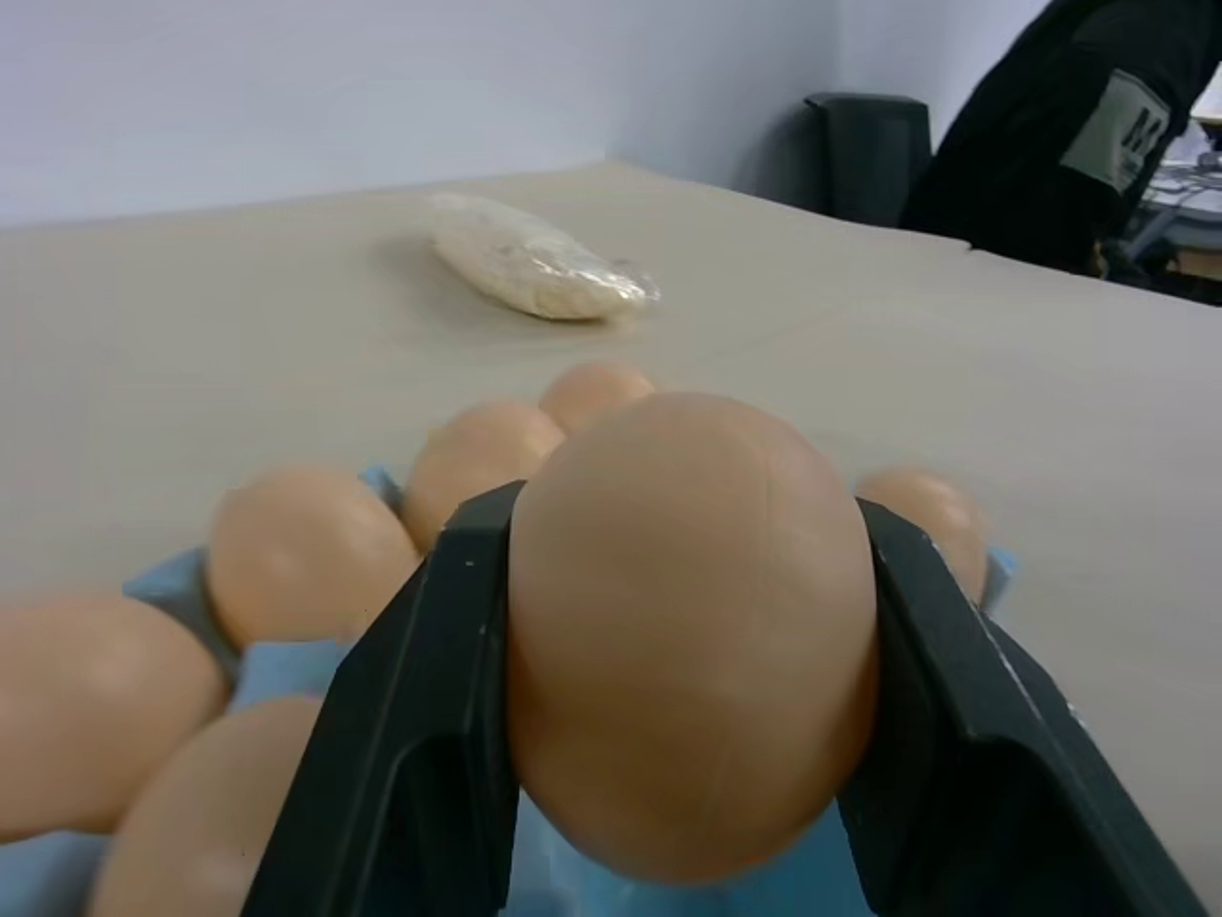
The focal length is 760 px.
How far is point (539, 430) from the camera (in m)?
0.189
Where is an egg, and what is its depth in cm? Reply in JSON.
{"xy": [694, 658], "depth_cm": 6.2}
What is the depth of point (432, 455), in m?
0.191
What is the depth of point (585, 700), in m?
0.065
